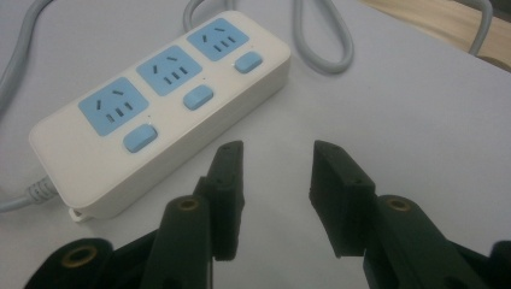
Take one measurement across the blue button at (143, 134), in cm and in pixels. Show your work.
Actual span ≈ 1.9 cm
Opposite edges: (125, 147), (153, 128)
Apparent span = √((153 - 125)² + (147 - 128)²) = 34 px
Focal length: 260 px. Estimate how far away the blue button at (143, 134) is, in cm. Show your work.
Distance = focal length · actual span / apparent span = 260 · 1.9 / 34 = 14.5 cm
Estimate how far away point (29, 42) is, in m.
0.230
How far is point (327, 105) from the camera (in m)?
0.196
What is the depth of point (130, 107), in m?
0.162
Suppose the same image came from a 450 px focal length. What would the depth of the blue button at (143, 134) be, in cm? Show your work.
Distance = focal length · actual span / apparent span = 450 · 1.9 / 34 = 25.1 cm
